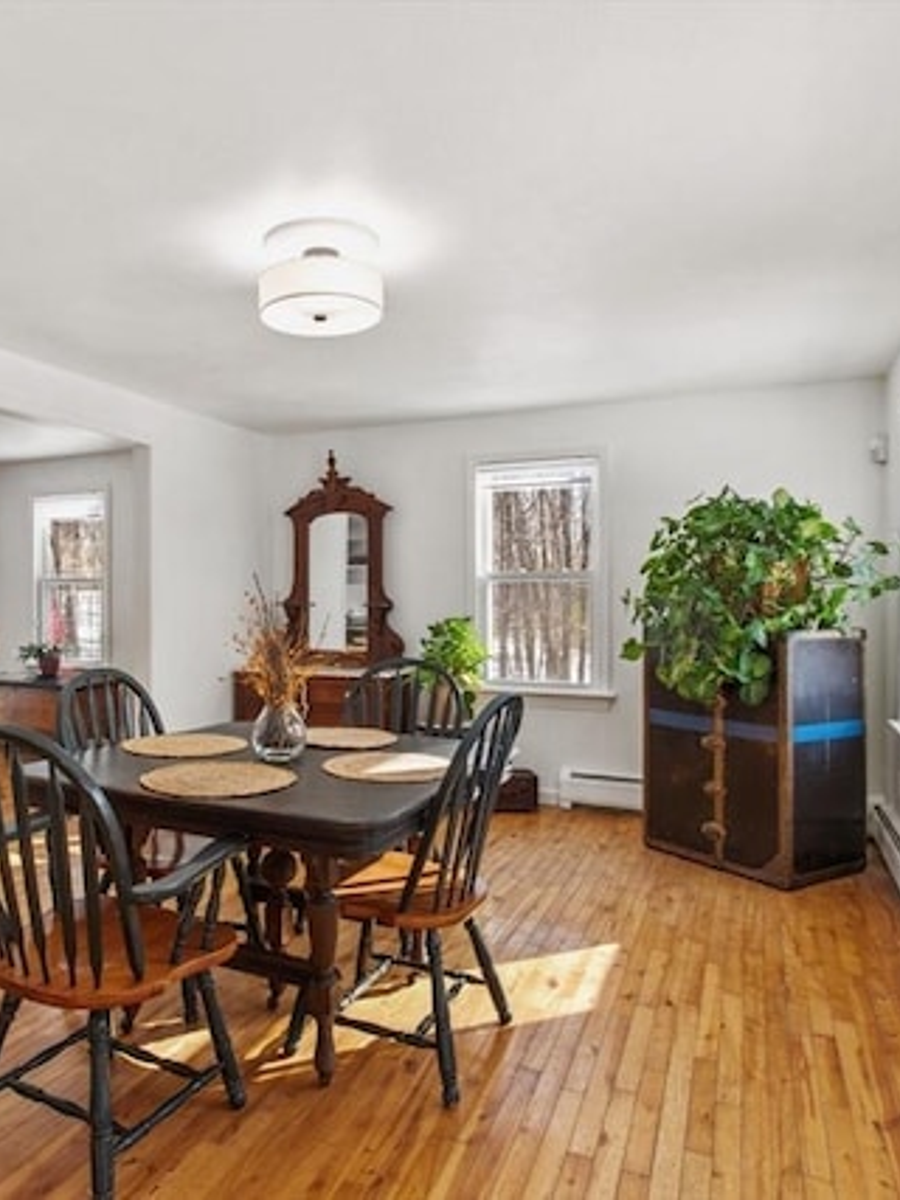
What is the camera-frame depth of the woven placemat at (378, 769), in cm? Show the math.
Edges: (323, 763), (446, 769)
True size parallel to the image plane ≈ 35.4 cm
Size in pixels = √((446 - 323)² + (769 - 763)²) = 123 px
Focal length ≈ 910 px
Distance = focal length × true size / size in pixels = 910 × 35.4 / 123 = 261.9 cm
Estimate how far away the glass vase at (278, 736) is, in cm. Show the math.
Edges: (280, 703), (280, 764)
True size parallel to the image plane ≈ 18.3 cm
Size in pixels = 764 - 703 = 61 px
Distance = focal length × true size / size in pixels = 910 × 18.3 / 61 = 273.0 cm
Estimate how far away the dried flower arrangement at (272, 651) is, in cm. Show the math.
Edges: (245, 597), (301, 703)
True size parallel to the image plane ≈ 36.2 cm
Size in pixels = √((301 - 245)² + (703 - 597)²) = 120 px
Distance = focal length × true size / size in pixels = 910 × 36.2 / 120 = 274.5 cm
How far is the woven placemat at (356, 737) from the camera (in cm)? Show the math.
Edges: (305, 738), (397, 738)
True size parallel to the image plane ≈ 30.9 cm
Size in pixels = 397 - 305 = 92 px
Distance = focal length × true size / size in pixels = 910 × 30.9 / 92 = 305.6 cm
